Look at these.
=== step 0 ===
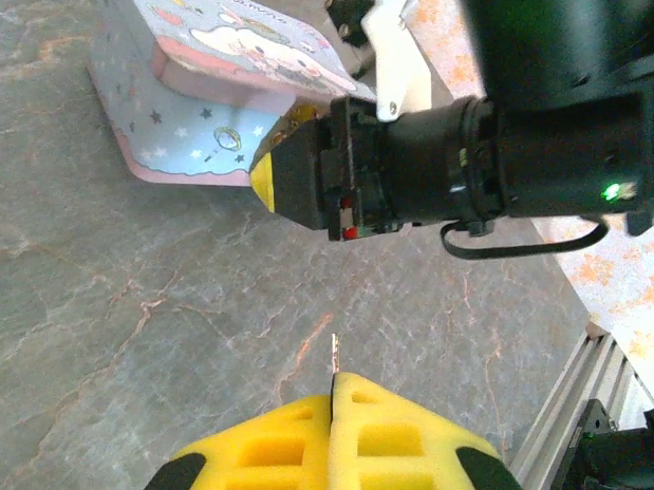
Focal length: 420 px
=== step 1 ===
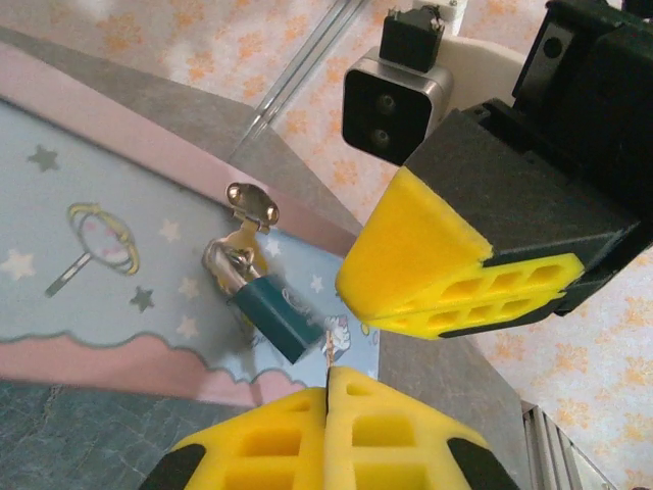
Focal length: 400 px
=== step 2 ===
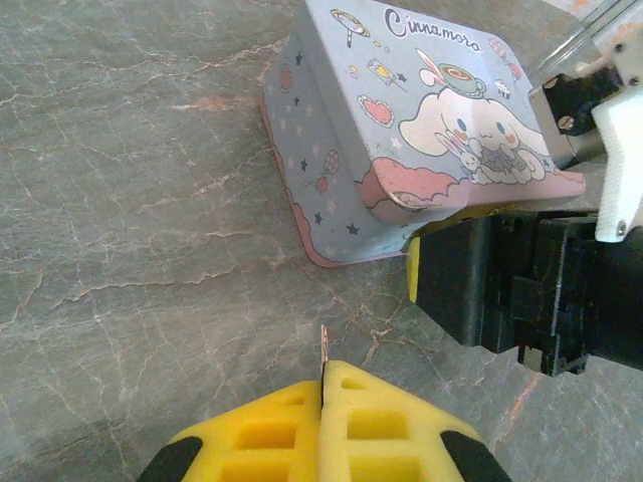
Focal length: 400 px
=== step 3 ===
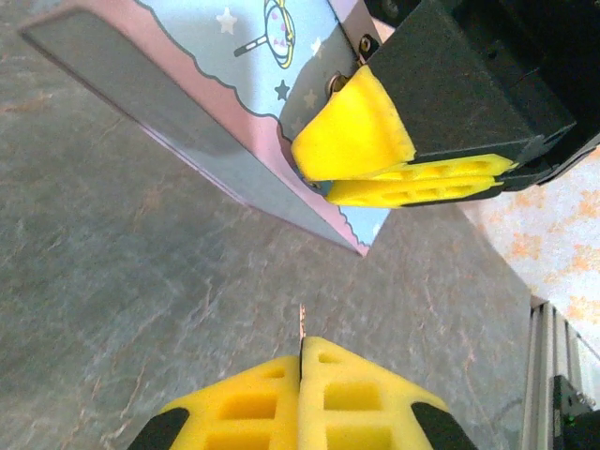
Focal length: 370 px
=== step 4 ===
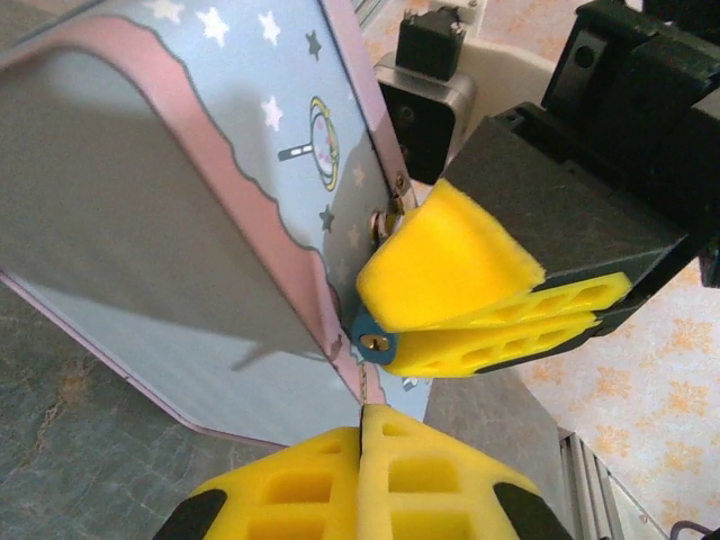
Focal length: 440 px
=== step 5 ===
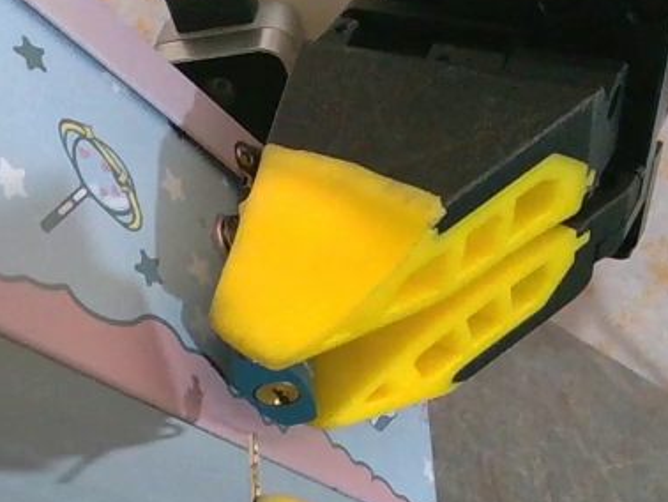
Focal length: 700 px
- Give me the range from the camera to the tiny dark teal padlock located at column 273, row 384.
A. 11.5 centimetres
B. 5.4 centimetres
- A
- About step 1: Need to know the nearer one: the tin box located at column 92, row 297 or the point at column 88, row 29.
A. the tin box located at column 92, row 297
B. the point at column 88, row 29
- A
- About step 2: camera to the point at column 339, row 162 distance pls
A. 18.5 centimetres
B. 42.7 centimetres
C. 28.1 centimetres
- A
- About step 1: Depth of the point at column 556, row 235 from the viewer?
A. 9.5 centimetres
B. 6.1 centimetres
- A
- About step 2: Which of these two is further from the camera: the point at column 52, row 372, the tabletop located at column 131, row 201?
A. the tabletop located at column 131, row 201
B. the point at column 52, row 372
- A
